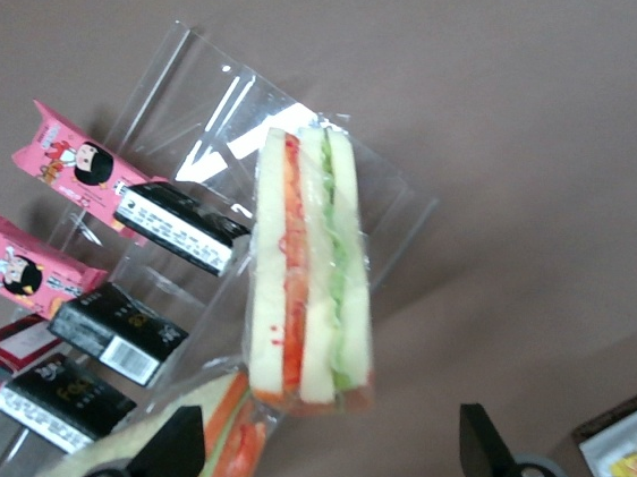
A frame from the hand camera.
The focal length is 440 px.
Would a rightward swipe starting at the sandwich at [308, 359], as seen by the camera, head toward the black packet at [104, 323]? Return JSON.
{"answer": "no"}

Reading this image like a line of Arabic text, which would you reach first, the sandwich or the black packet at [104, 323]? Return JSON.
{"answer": "the sandwich"}

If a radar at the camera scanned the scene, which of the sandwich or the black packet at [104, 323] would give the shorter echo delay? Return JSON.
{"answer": "the sandwich"}

